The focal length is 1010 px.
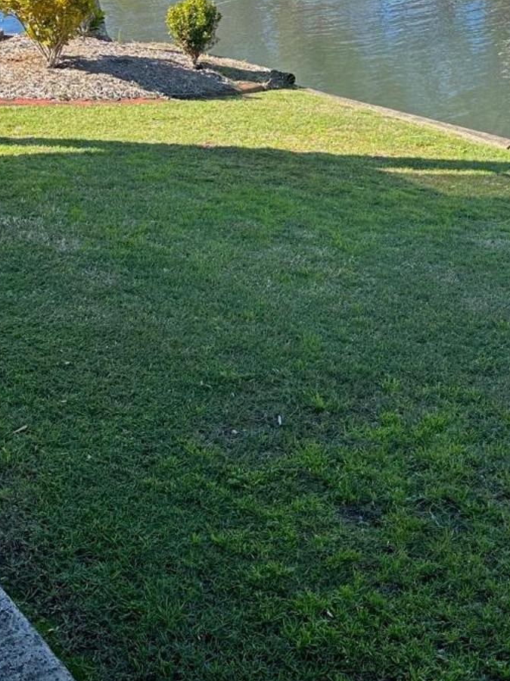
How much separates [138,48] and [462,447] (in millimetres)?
11711

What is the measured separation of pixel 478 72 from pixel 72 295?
544 inches

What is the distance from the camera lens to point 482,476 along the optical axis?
3.74 metres

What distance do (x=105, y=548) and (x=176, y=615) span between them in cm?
40

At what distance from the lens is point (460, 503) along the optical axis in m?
3.57

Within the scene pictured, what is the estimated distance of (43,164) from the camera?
7.92 meters

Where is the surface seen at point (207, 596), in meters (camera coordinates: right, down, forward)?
(-0.13, 0.74, 3.11)

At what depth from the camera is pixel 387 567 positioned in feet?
10.6

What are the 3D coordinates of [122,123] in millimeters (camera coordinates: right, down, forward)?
(-1330, -2178, 10075)

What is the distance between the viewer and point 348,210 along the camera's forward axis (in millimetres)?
7256

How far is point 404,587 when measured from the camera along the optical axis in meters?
3.15

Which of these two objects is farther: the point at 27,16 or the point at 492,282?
the point at 27,16

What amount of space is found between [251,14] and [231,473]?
21310mm

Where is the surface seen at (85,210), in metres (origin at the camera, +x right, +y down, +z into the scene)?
(-1.11, -0.85, 6.63)

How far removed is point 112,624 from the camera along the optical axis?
118 inches

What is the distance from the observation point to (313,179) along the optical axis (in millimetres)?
8119

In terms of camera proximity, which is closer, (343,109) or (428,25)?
(343,109)

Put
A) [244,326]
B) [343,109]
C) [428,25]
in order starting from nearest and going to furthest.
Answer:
[244,326] < [343,109] < [428,25]

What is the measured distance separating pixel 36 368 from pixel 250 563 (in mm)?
1594

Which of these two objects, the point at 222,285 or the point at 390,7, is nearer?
the point at 222,285

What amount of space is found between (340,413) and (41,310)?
166cm

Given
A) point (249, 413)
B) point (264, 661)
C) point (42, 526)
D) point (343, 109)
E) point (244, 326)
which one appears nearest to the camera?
point (264, 661)

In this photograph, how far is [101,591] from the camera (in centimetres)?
313
